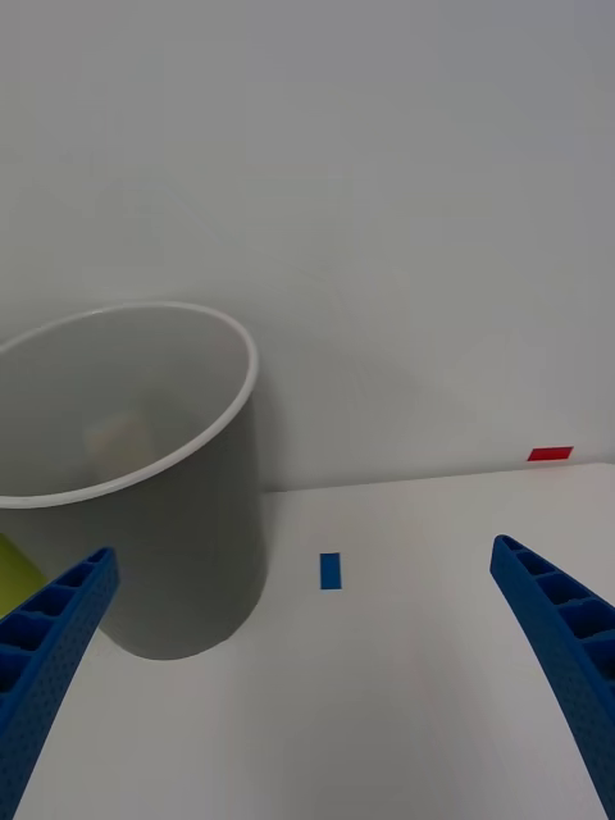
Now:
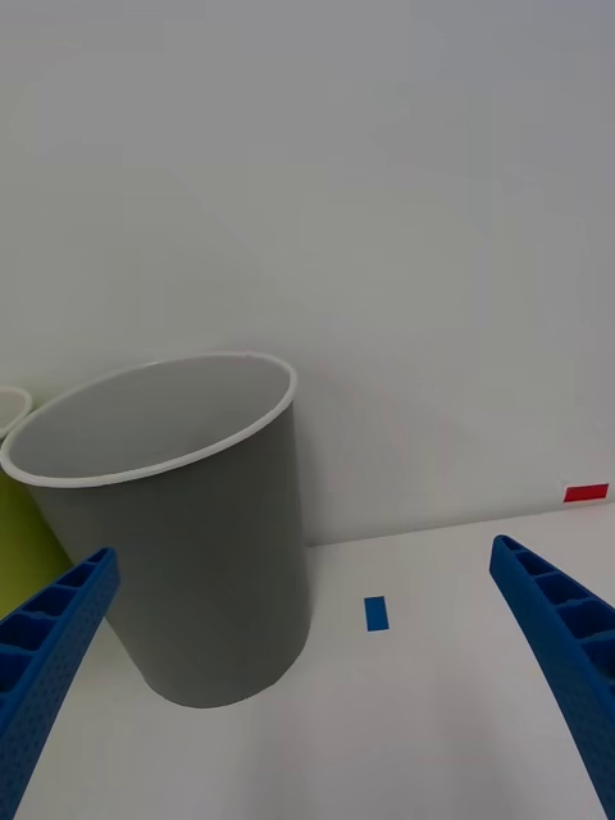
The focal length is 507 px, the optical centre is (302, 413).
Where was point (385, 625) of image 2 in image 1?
[338, 584]
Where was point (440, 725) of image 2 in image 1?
[378, 691]
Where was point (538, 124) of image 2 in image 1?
[573, 49]
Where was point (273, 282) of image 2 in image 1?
[235, 226]
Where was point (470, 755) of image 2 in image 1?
[403, 721]
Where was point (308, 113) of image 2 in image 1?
[283, 11]
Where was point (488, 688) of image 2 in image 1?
[428, 656]
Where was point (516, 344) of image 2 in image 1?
[504, 308]
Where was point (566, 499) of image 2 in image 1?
[531, 458]
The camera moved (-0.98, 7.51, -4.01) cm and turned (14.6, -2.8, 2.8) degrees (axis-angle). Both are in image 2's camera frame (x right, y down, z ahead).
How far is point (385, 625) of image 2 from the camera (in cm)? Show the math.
Same point in image 1: (338, 584)
Lens distortion: small
Corrected for the turn = (338, 584) rotated by (-14.6, 2.8, -2.8) degrees = (383, 744)
Shift in y = 744 − 625 = 119 px
Pixels from centre = 744 − 413 = 331 px
Depth = (focal length × move down − pixels from centre × move ahead) / shift = (507 × 7.51 − 331 × (-4.01)) / 119 = (3807.57 − (-1327.31)) / 119 = 5134.88 / 119 = 43.2 cm
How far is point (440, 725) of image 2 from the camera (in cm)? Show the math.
Same point in image 1: (378, 691)
Lens distortion: small
Corrected for the turn = (378, 691) rotated by (-14.6, 2.8, -2.8) degrees = (442, 890)
Shift in y = 890 − 725 = 165 px
Pixels from centre = 890 − 413 = 477 px
Depth = (focal length × move down − pixels from centre × move ahead) / shift = (507 × 7.51 − 477 × (-4.01)) / 165 = (3807.57 − (-1912.77)) / 165 = 5720.34 / 165 = 34.7 cm
